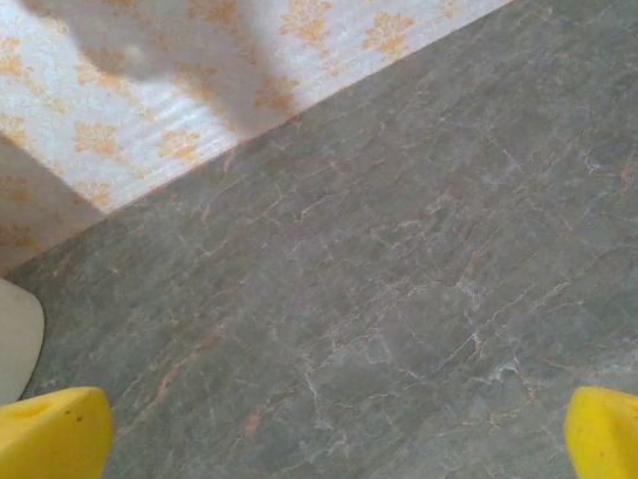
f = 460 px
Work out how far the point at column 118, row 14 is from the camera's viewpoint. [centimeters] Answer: 45 centimeters.
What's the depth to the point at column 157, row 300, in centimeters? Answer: 51 centimeters.
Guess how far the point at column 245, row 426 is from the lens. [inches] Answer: 15 inches.
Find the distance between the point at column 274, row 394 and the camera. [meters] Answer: 0.39 meters.
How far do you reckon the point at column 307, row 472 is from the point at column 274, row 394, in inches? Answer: 3 inches.
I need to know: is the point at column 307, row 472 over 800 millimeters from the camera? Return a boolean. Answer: False
